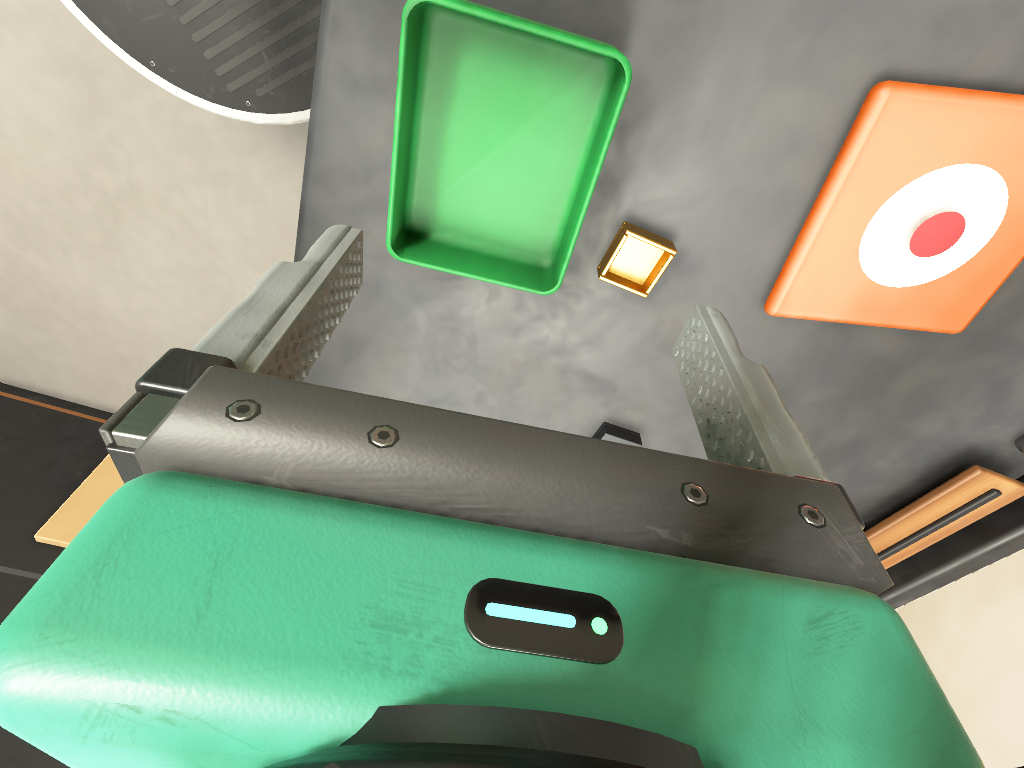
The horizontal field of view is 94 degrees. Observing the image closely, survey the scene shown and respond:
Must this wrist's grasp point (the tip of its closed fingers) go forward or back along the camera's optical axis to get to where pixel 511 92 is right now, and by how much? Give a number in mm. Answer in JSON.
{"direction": "forward", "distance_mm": 76}

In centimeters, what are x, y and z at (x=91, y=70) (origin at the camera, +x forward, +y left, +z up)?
(94.3, 83.3, 62.1)

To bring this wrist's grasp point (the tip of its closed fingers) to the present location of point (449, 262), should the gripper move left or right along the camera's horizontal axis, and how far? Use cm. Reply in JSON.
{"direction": "left", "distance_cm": 4.1}

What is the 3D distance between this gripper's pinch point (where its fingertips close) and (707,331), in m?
0.059

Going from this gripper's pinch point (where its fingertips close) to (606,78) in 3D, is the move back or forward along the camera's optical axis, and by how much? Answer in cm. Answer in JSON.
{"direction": "forward", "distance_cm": 7.0}

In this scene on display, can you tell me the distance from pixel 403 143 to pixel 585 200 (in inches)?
3.74

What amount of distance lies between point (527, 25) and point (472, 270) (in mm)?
117

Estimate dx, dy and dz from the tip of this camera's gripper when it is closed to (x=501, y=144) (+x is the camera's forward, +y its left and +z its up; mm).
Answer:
(92, 11, 97)

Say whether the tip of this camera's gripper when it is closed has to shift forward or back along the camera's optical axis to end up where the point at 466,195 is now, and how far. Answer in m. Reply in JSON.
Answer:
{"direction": "forward", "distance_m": 0.110}

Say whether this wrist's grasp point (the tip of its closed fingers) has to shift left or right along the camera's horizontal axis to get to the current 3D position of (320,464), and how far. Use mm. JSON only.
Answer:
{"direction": "left", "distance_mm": 32}

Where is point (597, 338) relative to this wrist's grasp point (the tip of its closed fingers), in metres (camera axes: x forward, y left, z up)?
(0.173, -0.055, 0.001)

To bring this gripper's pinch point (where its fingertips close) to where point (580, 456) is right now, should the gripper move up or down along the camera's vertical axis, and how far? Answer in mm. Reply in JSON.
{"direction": "down", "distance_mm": 43}

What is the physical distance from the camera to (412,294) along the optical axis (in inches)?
12.58

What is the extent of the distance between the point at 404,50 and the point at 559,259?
126mm

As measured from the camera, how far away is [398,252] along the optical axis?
26.6 centimetres

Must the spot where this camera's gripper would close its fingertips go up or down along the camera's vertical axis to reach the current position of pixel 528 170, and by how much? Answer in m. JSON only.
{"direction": "up", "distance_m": 0.086}

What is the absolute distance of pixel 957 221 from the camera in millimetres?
254

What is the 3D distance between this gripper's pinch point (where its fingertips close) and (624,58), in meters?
0.121

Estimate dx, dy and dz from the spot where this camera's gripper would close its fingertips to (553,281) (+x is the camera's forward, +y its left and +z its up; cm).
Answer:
(11.6, -1.9, 2.9)

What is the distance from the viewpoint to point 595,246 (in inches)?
11.48
